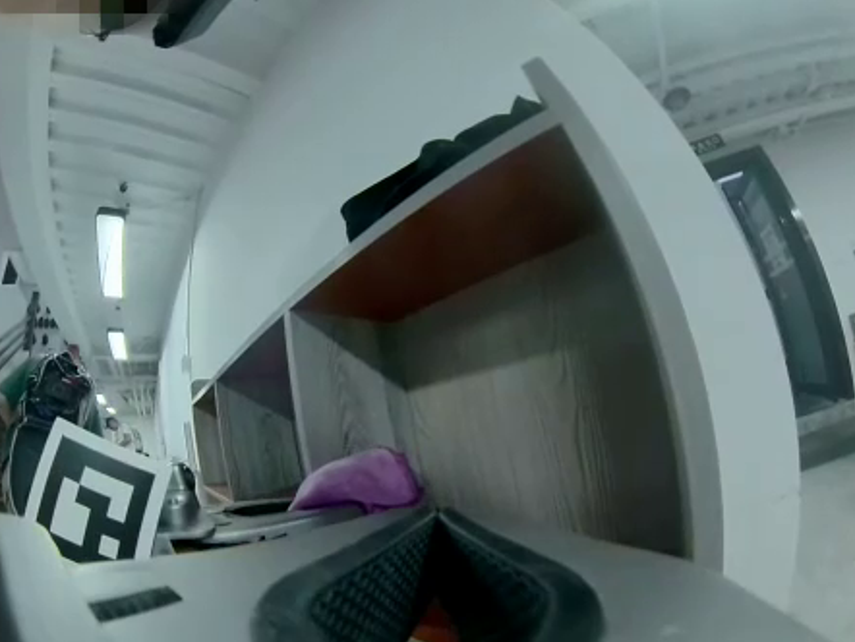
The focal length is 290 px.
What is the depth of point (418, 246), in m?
0.196
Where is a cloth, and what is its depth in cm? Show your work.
Pixel: (358, 480)
Edges: (297, 494), (412, 473)
Size in the image = sqrt((412 - 297)^2 + (494 - 473)^2) = 117 px
True size: about 8.4 cm
Distance = focal length * true size / size in the image = 290 * 8.4 / 117 = 20.8 cm
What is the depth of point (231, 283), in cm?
80.8
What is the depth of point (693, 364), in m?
0.081
